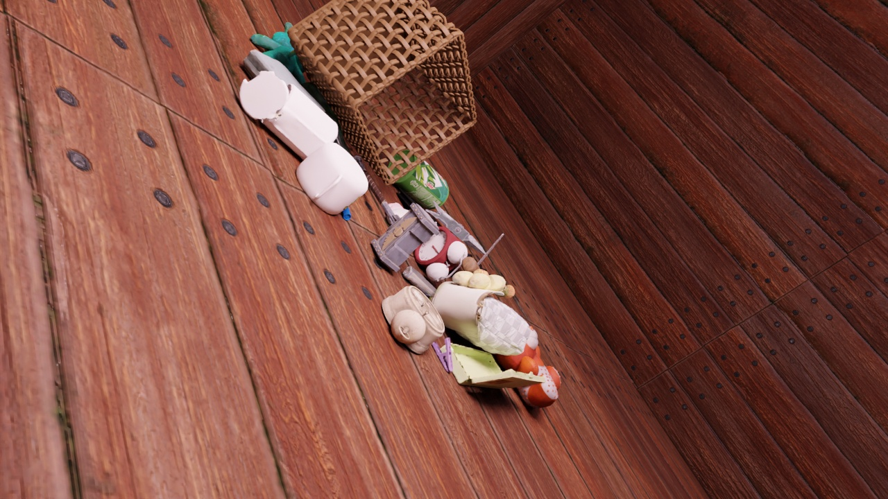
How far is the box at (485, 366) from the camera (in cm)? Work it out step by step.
Edges: (452, 358), (545, 381)
Real size across the line of sight ≈ 15.3 cm
Size in pixels = √((545 − 452)² + (381 − 358)²) = 96 px
Focal length ≈ 640 px
Depth = focal length × real size ÷ size in pixels = 640 × 15.3 ÷ 96 = 102.0 cm
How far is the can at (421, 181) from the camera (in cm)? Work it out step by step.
Edges: (408, 172), (442, 206)
Real size across the line of sight ≈ 10.8 cm
Size in pixels = √((442 − 408)² + (206 − 172)²) = 48 px
Depth = focal length × real size ÷ size in pixels = 640 × 10.8 ÷ 48 = 144.0 cm
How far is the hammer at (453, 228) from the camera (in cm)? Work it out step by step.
Edges: (432, 210), (484, 252)
Real size across the line of sight ≈ 14.1 cm
Size in pixels = √((484 − 432)² + (252 − 210)²) = 67 px
Depth = focal length × real size ÷ size in pixels = 640 × 14.1 ÷ 67 = 134.7 cm
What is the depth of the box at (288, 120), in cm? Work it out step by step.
Edges: (245, 79), (325, 144)
Real size across the line of sight ≈ 15.2 cm
Size in pixels = √((325 − 245)² + (144 − 79)²) = 103 px
Depth = focal length × real size ÷ size in pixels = 640 × 15.2 ÷ 103 = 94.4 cm
